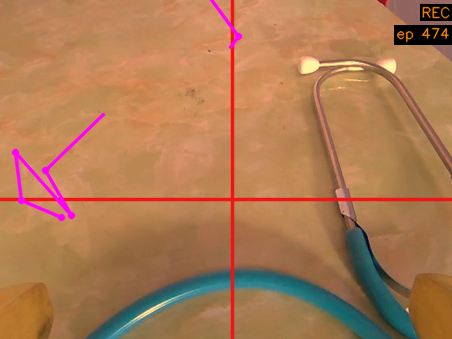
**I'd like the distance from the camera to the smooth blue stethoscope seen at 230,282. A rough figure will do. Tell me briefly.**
The smooth blue stethoscope seen at 230,282 sits 6 in from the camera.

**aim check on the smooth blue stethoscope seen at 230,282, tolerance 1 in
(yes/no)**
no

